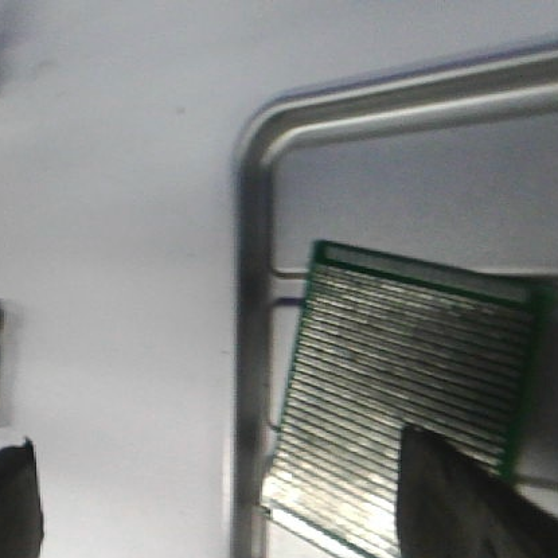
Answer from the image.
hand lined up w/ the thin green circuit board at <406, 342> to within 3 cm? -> nope
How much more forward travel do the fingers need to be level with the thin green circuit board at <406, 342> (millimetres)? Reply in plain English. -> The approach-axis offset between the TCP and the thin green circuit board at <406, 342> is 54 mm.
